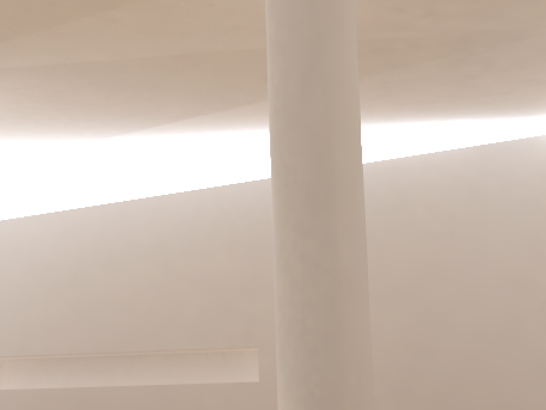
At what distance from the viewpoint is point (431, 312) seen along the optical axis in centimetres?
778

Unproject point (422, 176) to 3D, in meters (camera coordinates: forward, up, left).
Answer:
(8.03, 0.21, -1.10)

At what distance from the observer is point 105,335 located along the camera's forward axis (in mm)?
8032

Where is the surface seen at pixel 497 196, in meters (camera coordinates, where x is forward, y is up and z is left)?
(7.93, 0.05, -1.63)

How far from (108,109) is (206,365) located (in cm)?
213

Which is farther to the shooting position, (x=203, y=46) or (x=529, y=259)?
(x=529, y=259)

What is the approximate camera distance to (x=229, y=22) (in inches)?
236

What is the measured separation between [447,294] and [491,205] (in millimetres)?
737

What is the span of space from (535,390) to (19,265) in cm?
399

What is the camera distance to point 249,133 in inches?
316

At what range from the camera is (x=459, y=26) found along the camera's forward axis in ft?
20.3

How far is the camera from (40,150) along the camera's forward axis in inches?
324

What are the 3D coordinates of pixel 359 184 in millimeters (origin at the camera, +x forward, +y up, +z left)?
(4871, 90, -387)

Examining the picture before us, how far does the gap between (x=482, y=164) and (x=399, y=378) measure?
169 centimetres

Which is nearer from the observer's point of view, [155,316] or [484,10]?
[484,10]

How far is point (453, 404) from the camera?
24.9 feet

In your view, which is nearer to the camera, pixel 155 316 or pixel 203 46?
pixel 203 46

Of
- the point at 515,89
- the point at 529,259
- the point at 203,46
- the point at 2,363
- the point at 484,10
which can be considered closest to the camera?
the point at 484,10

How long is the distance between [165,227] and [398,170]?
1.82 meters

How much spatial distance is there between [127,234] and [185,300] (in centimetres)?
71

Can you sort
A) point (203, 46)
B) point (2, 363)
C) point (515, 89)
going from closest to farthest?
point (203, 46) < point (515, 89) < point (2, 363)

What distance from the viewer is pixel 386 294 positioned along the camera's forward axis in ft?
25.8

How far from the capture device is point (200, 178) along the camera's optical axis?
837cm
